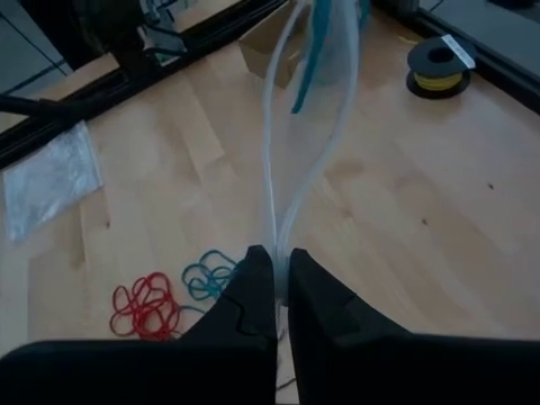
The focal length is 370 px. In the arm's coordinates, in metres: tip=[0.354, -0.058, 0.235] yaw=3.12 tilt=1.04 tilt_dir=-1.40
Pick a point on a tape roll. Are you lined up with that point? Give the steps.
Tape roll: at (441, 57)
Going straight down, the gripper lands at: (345, 399)
Offset right in the picture ~ 0.167 m
Offset up in the picture ~ 0.330 m
Picture right, in the arm's axes = (cos(yaw), sin(yaw)) = (cos(3.12), sin(3.12)) = (-1.000, 0.022)
Picture up, in the arm's axes = (-sin(yaw), cos(yaw)) = (-0.022, -1.000)
Move = offset right * picture right + offset up * picture up = 0.167 * (-1.000, 0.022) + 0.330 * (-0.022, -1.000) = (-0.174, -0.326) m
New position = tip + move = (0.354, -0.058) + (-0.174, -0.326) = (0.180, -0.384) m
Distance to move = sqrt((-0.174)**2 + (-0.326)**2) = 0.370 m
Lined up (within 0.02 m)? 0.370 >= 0.02, so no
